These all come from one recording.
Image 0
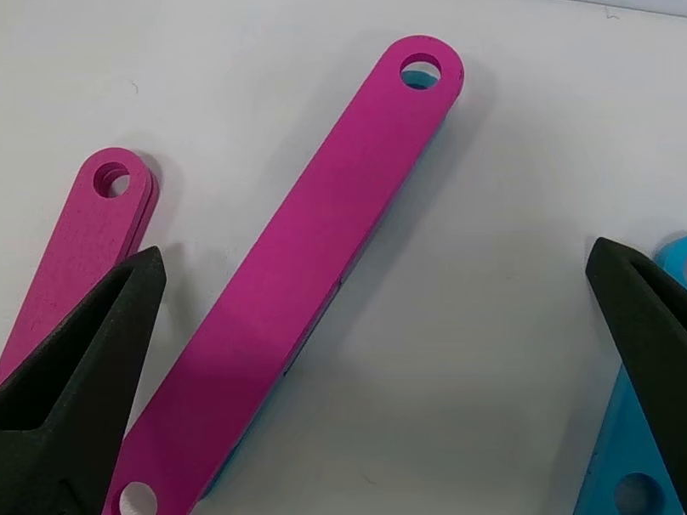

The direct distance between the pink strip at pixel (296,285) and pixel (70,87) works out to 9 cm.
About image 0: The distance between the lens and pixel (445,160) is 14 cm.
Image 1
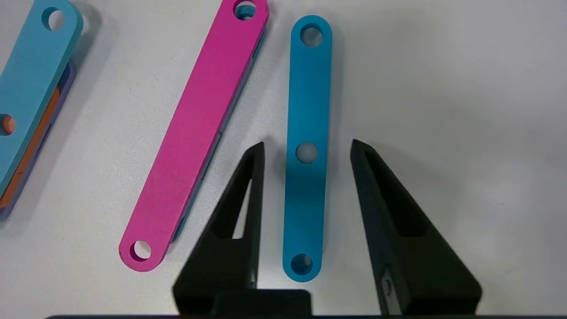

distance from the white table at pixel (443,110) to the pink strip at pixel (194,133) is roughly 11 cm
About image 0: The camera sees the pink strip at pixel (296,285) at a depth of 12 cm.
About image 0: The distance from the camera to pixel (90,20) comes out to 15 cm.
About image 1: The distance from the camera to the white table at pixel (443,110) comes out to 13 cm.
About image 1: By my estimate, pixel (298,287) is 14 cm from the camera.
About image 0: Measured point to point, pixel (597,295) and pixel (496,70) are 6 cm apart.
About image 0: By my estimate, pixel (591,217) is 13 cm from the camera.
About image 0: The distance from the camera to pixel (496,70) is 14 cm.
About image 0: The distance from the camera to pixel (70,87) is 15 cm.
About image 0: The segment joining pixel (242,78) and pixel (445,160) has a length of 6 cm.
